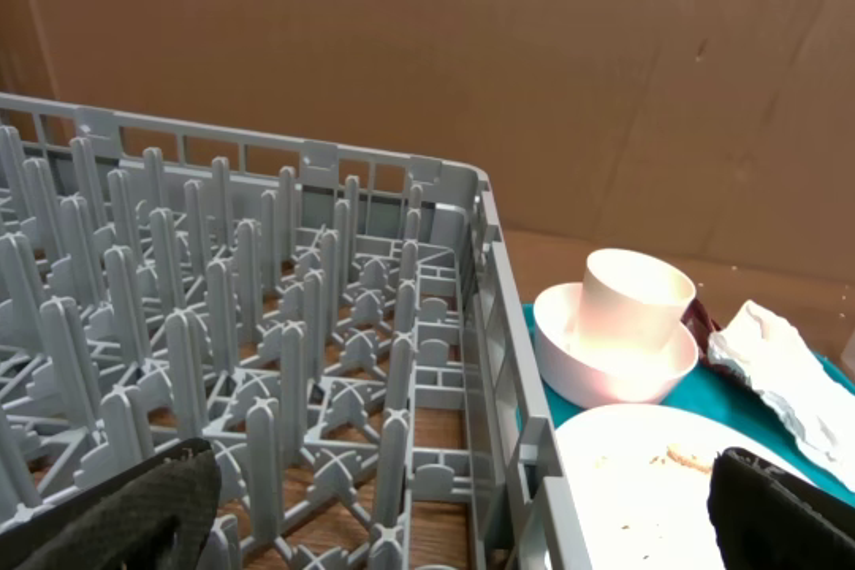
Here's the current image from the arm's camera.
Question: closer to the fingertips — the plate at pixel (640, 493) or the napkin at pixel (843, 434)?
Answer: the plate

Question: which object is closer to the fingertips, the teal tray at pixel (703, 395) or the white cup? just the name please.
Answer: the white cup

